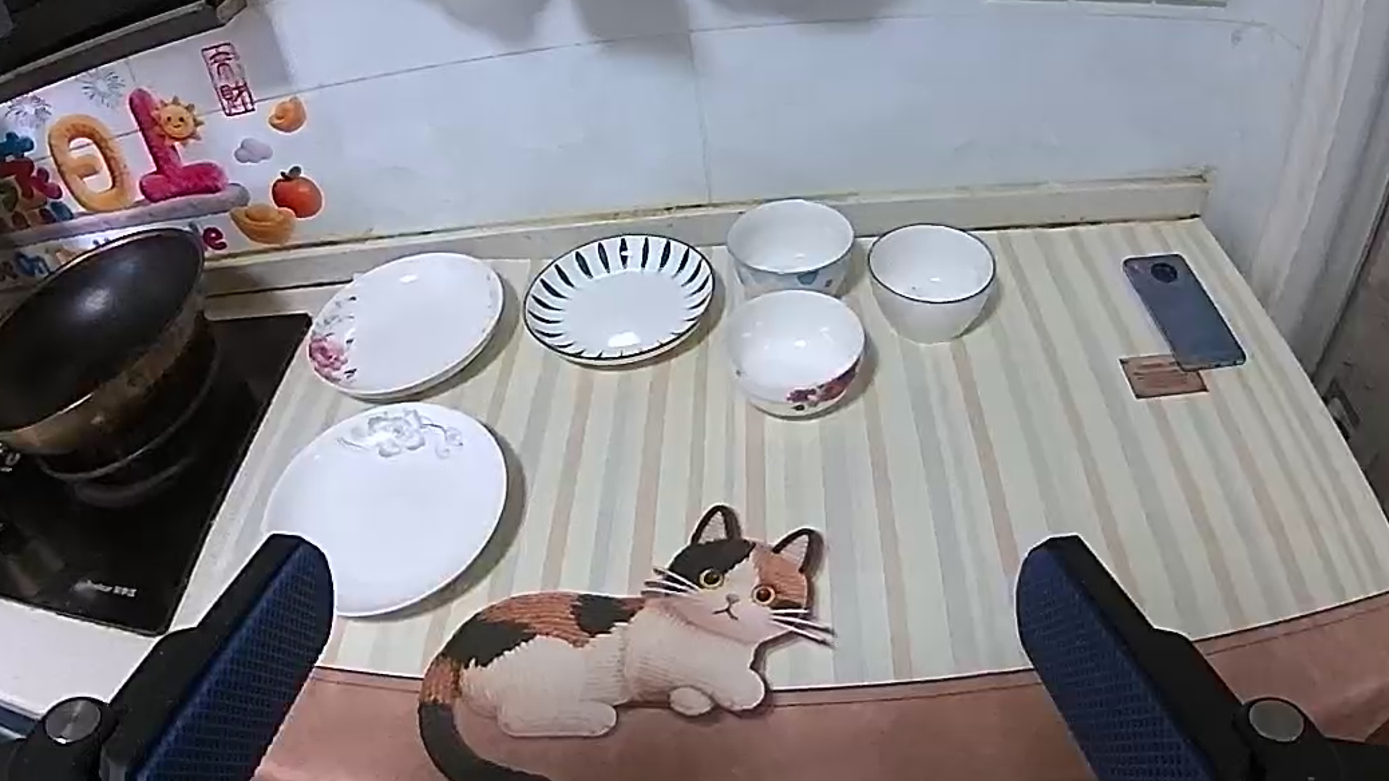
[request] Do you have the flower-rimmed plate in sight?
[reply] yes
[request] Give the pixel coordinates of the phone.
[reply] [1183, 310]
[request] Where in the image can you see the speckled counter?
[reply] not visible
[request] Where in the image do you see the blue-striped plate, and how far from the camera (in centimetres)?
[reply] [621, 297], 80.3 cm
